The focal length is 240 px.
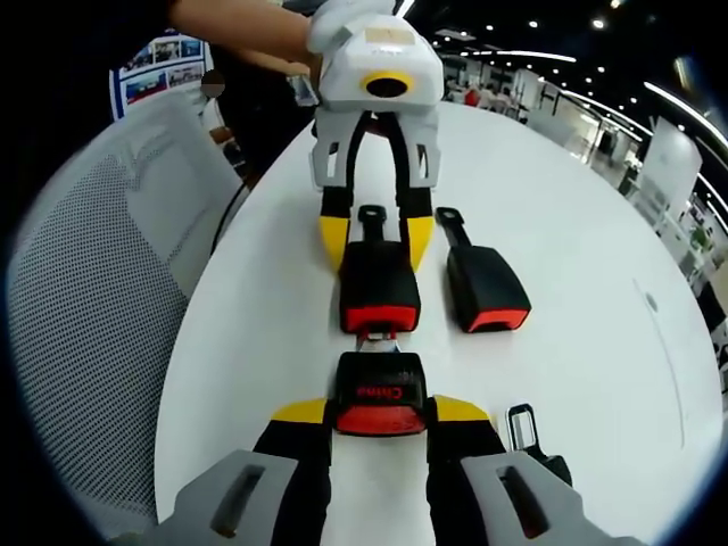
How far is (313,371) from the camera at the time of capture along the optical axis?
0.146m

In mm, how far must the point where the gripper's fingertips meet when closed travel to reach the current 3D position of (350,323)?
47

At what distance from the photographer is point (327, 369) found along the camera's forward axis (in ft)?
0.486

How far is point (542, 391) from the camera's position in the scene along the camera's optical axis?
0.133 m

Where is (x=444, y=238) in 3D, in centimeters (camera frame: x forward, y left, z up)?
(23.6, -7.4, 4.5)

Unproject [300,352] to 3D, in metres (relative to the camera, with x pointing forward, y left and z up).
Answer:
(0.155, 0.048, -0.048)

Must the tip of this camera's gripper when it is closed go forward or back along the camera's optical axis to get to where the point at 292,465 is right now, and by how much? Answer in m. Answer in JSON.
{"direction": "back", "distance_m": 0.073}

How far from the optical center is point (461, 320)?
16.8 centimetres

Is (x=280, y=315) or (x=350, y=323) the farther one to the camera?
(x=280, y=315)

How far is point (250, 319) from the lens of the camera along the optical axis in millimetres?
169

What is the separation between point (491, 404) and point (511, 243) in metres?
0.181

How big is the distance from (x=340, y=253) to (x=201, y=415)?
0.161 m

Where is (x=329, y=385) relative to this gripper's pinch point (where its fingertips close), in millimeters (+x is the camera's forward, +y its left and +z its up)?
(15, 31, -3)

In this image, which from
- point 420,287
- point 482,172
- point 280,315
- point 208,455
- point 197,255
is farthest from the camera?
point 482,172

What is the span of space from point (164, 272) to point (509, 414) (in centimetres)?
38.5

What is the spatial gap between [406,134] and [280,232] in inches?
6.14

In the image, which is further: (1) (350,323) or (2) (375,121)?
(2) (375,121)

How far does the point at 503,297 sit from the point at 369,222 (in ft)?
0.478

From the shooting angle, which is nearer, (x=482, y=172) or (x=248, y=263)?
(x=248, y=263)

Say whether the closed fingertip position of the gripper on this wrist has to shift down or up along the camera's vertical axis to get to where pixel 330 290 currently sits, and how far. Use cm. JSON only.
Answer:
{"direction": "up", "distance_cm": 5.5}

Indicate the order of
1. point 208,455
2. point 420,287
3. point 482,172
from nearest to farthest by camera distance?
point 208,455 < point 420,287 < point 482,172

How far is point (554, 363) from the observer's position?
147 millimetres

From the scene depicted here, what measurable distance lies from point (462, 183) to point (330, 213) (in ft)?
0.808

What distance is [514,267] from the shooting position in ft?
0.701

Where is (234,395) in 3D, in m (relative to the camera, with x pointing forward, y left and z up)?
(0.130, 0.092, -0.076)

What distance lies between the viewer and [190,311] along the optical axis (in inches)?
6.64

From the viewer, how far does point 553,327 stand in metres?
0.170
